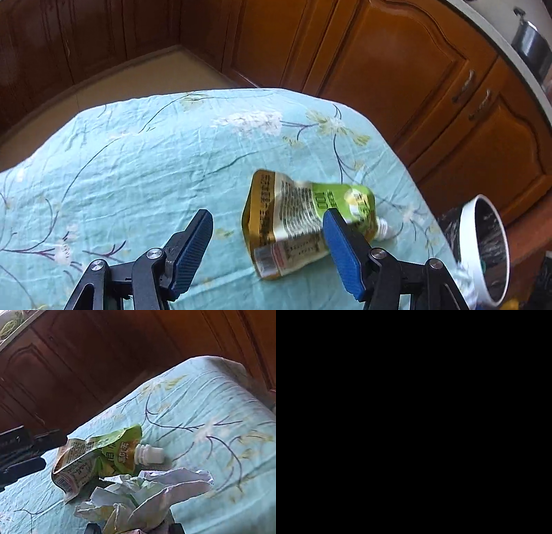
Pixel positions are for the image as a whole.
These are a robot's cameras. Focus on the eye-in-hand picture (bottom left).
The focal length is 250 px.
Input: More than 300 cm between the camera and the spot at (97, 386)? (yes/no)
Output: No
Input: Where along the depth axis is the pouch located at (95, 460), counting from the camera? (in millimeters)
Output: Around 266 mm
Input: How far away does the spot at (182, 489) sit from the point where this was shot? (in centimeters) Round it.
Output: Around 11 cm
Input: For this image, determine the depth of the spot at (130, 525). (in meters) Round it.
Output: Around 0.11 m
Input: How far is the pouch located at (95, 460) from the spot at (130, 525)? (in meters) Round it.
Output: Around 0.17 m
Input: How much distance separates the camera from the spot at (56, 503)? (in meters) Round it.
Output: Around 0.29 m
